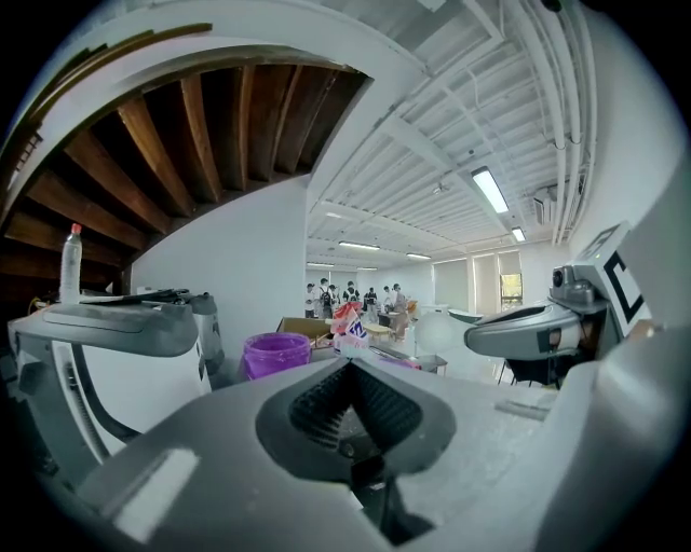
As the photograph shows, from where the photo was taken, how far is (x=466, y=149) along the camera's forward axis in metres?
1.200

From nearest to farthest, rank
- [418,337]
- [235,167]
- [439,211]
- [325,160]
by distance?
[418,337]
[235,167]
[325,160]
[439,211]

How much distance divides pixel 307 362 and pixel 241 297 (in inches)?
50.66

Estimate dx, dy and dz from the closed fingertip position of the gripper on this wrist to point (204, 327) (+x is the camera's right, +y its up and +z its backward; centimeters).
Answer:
(-89.4, -25.9, -70.0)

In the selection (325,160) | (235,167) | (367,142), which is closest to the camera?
(235,167)

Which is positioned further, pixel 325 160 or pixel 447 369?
pixel 447 369

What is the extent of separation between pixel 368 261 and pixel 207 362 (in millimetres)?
4653

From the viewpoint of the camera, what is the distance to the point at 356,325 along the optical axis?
25.23 inches

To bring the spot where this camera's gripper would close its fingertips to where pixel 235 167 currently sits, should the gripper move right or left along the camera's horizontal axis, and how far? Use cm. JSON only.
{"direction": "left", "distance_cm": 85.7}

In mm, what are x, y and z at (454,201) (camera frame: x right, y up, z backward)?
(1763, 1256, -2246)

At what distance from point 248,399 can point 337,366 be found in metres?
0.060

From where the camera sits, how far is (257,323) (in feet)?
4.555

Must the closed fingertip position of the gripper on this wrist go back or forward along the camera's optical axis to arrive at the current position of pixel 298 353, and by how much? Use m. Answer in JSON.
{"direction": "forward", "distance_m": 0.230}

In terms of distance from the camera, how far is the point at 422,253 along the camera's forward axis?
16.768 feet

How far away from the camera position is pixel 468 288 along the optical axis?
4.735m

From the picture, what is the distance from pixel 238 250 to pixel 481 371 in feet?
11.290

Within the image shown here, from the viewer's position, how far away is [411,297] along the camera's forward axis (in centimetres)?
571.7

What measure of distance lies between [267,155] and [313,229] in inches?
97.74

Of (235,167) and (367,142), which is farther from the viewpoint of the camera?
(367,142)

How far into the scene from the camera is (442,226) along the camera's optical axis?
337.3 centimetres

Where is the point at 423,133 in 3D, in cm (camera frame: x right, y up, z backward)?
(72.3, 135.2, -114.0)

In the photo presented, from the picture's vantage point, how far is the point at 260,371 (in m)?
0.306

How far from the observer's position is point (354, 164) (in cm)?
139.5

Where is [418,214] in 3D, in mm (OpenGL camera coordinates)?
(1371, 1212, -2842)

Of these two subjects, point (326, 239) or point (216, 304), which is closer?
point (216, 304)

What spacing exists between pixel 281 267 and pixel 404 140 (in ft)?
5.333

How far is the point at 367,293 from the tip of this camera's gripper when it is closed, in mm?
4944
